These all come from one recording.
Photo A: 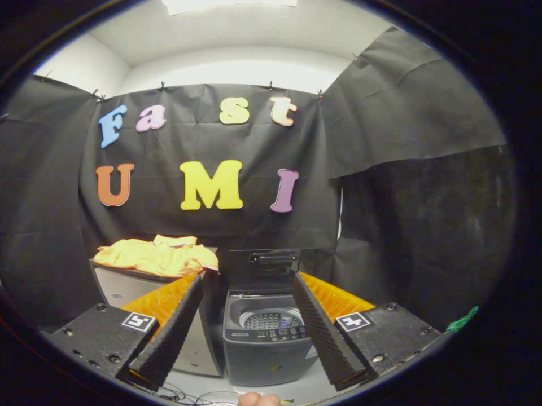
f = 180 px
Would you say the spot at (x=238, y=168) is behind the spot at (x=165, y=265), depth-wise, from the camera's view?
Yep
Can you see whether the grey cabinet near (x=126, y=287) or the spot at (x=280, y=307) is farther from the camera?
spot at (x=280, y=307)
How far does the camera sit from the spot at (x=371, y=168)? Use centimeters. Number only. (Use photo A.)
70.6
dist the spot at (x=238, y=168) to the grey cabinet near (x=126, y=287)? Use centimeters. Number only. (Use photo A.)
86.8
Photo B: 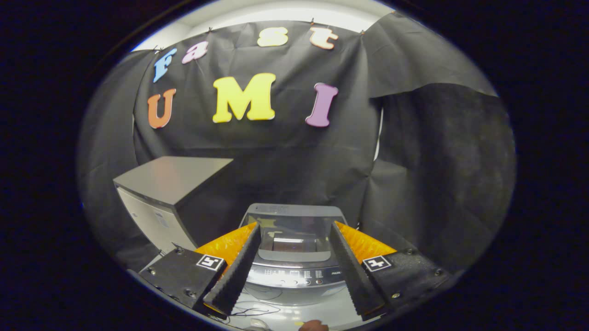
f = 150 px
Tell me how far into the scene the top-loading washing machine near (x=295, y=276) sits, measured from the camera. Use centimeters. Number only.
27.6
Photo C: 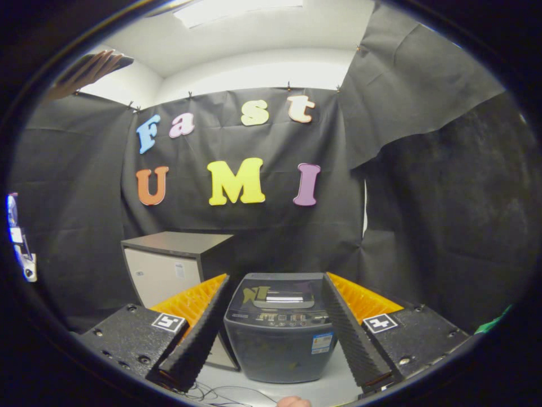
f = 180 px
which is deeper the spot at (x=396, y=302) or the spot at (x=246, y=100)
spot at (x=246, y=100)
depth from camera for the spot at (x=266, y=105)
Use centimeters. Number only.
110.4
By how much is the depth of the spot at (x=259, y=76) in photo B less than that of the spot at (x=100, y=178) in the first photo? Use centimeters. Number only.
18.9
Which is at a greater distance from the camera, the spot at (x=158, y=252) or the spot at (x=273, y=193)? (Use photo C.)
spot at (x=273, y=193)
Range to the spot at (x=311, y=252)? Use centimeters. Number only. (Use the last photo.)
110.9
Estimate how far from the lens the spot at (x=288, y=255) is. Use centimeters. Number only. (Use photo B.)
34.6
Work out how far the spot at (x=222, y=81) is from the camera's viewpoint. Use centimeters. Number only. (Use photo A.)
97.6
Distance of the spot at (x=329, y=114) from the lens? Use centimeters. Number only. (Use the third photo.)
108.2
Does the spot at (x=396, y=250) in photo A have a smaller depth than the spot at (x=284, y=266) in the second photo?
Nope
